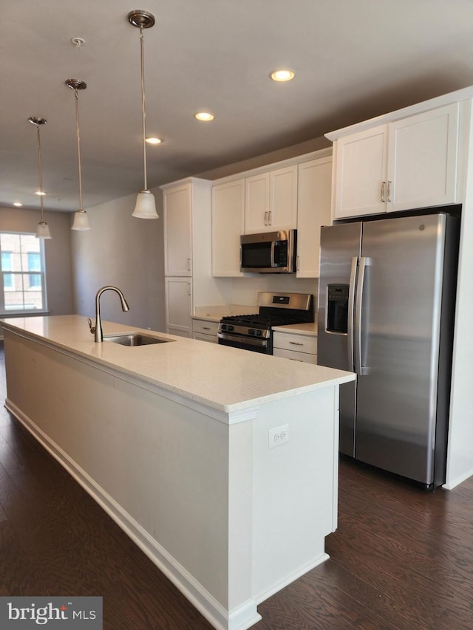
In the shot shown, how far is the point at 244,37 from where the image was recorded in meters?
2.17

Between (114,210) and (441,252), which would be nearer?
(441,252)

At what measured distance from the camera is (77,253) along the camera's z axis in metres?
8.45

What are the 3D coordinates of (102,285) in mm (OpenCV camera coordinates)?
(-2415, -532, 7422)

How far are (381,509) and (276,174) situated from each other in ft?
9.29

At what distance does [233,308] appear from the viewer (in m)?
4.86

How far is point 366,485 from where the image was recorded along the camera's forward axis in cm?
263

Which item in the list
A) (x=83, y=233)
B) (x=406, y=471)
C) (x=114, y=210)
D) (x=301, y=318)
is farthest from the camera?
(x=83, y=233)

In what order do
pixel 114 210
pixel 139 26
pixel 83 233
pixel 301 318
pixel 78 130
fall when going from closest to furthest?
pixel 139 26 → pixel 78 130 → pixel 301 318 → pixel 114 210 → pixel 83 233

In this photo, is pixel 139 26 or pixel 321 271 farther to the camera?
pixel 321 271

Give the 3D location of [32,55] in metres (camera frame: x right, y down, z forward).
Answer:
(-1.18, -1.50, 2.38)

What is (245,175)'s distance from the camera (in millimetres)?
4113

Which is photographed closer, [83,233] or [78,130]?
[78,130]

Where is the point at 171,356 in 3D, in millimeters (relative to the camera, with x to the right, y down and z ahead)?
(-351, 222, 2215)

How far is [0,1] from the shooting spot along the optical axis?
1901mm

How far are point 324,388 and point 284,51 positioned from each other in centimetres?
187

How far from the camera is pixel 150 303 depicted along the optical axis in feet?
20.5

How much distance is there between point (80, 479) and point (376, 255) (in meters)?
2.36

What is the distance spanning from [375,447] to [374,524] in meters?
0.63

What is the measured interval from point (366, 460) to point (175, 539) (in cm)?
156

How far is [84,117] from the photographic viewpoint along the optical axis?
330 cm

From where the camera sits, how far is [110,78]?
263 cm

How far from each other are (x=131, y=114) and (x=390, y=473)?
3249 millimetres
